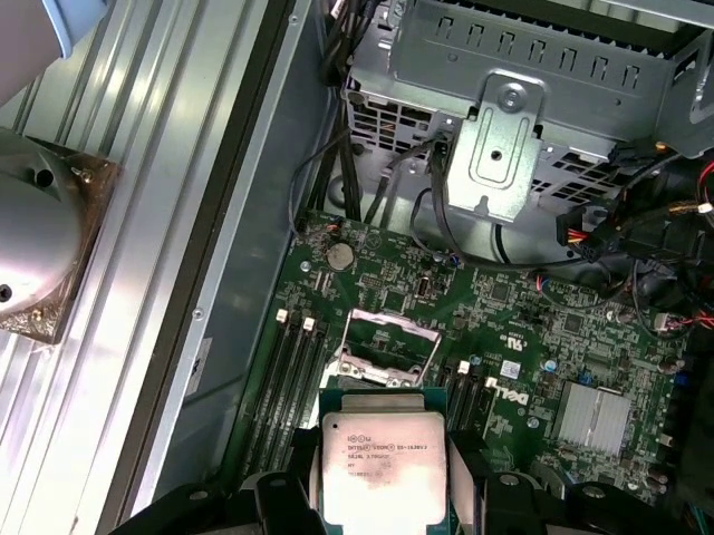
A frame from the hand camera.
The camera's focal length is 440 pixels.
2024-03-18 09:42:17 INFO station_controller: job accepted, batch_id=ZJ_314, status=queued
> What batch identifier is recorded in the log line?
The batch identifier recorded in the log line is ZJ_314.
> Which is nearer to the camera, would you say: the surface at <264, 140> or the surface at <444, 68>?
surface at <264, 140>
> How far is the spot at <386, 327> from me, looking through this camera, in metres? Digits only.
0.332
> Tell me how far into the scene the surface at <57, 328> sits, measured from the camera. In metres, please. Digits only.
0.355
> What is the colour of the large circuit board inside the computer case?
Green
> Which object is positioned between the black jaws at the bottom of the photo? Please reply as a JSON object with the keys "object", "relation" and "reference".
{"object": "processor", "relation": "between", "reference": "black gripper jaws"}
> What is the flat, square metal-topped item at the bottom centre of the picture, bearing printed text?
A computer processor (CPU)
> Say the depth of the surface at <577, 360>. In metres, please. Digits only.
0.325
